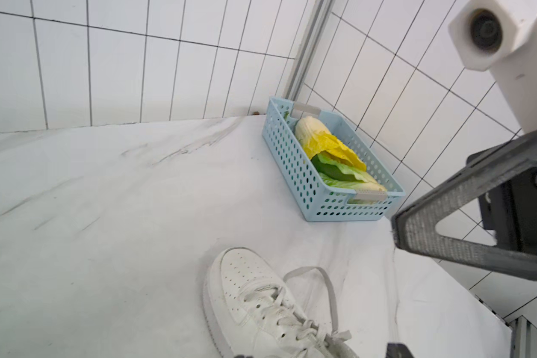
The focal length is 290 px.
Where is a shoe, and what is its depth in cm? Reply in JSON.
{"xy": [259, 325], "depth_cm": 26.0}
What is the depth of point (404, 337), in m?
0.411
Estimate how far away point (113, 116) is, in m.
0.482
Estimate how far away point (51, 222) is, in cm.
31.1
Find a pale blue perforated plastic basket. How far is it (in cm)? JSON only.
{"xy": [328, 204], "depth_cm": 48.0}
